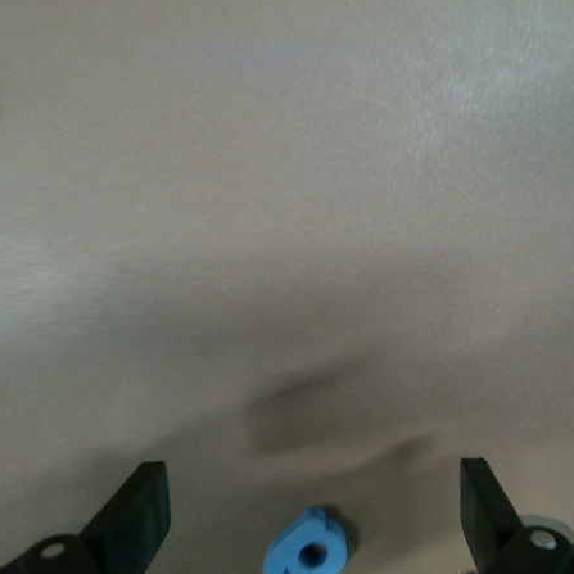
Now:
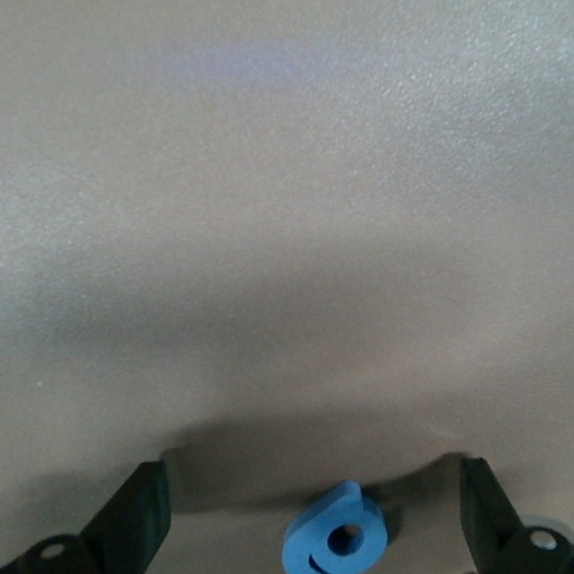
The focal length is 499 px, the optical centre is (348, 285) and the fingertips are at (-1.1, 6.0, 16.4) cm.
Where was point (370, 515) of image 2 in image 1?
[332, 534]
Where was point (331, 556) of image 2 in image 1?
[302, 569]
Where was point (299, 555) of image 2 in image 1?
[276, 569]
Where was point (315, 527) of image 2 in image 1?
[287, 545]
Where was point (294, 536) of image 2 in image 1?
[272, 553]
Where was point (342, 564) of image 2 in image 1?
out of view
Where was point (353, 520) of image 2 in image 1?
[319, 539]
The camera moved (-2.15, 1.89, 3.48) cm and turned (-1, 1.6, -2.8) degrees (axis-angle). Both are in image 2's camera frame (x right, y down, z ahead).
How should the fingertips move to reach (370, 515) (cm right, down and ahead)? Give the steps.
Same point in image 1: (332, 534)
Lens distortion: small
Without the rotation = (332, 534) rotated by (1, -1.6, 2.8) degrees = (306, 522)
Shift in x = 306 - 370 = -64 px
Pixels from centre = 306 - 348 = -42 px
Depth = (focal length * move right - pixels from centre * move ahead) / shift = (499 * (-2.15) - (-42) * 3.48) / (-64) = (-1072.85 - (-146.16)) / (-64) = -926.69 / (-64) = 14.5 cm
Right of the camera = (x - centre x) * depth / focal length = (370 - 348) * 14.5 / 499 = 0.6 cm
Down from the camera = (y - centre y) * depth / focal length = (515 - 285) * 14.5 / 499 = 6.7 cm
From the fingertips = (right, down, depth) - fingertips = (0.6, 6.7, 14.5) - (-1.1, 6.0, 16.4) = (1.7, 0.7, -1.9) cm
Between the fingers? yes
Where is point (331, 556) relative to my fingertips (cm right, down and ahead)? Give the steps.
Same point in image 1: (302, 569)
Lens distortion: small
Without the rotation = (302, 569) rotated by (1, -1.6, 2.8) degrees = (275, 556)
Shift in x = 275 - 331 = -56 px
Pixels from centre = 275 - 348 = -73 px
Depth = (focal length * move right - pixels from centre * move ahead) / shift = (499 * (-2.15) - (-73) * 3.48) / (-56) = (-1072.85 - (-254.04)) / (-56) = -818.81 / (-56) = 14.6 cm
Right of the camera = (x - centre x) * depth / focal length = (331 - 348) * 14.6 / 499 = -0.5 cm
Down from the camera = (y - centre y) * depth / focal length = (556 - 285) * 14.6 / 499 = 7.9 cm
From the fingertips = (right, down, depth) - fingertips = (-0.5, 7.9, 14.6) - (-1.1, 6.0, 16.4) = (0.6, 1.9, -1.8) cm
Between the fingers? no
